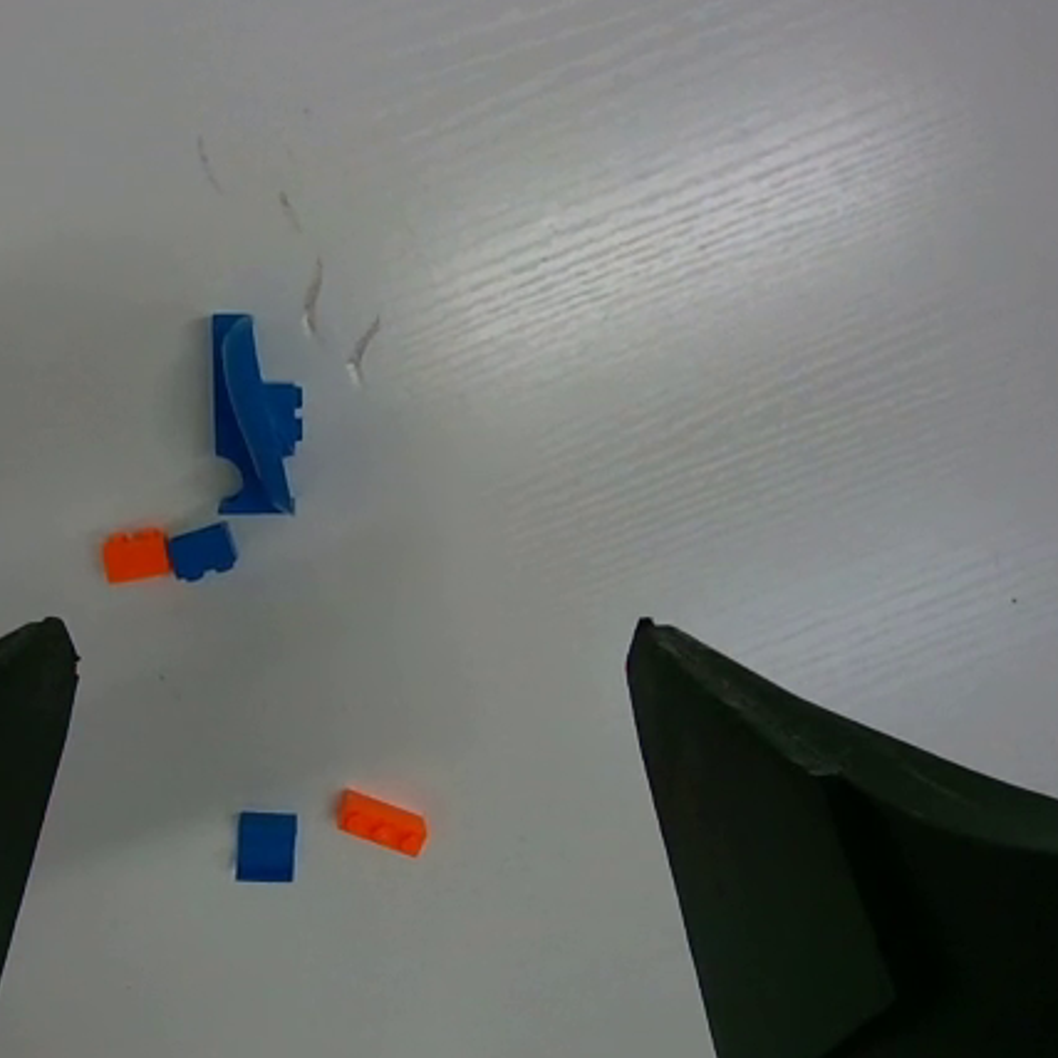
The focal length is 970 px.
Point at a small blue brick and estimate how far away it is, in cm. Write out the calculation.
Location: (268, 833)
Endpoints: (266, 813), (266, 880)
Span in the image = 880 − 813 = 67 px
Physical span ≈ 1.8 cm
Distance = focal length × physical span ÷ span in the image = 970 × 1.8 ÷ 67 = 26.1 cm
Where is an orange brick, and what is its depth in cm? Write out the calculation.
Location: (367, 818)
Endpoints: (337, 806), (425, 839)
Span in the image = √((425 − 337)² + (839 − 806)²) = 94 px
Physical span ≈ 2.6 cm
Distance = focal length × physical span ÷ span in the image = 970 × 2.6 ÷ 94 = 26.8 cm
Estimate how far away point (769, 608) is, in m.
0.266
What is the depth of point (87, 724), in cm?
25.7
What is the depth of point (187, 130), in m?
0.230
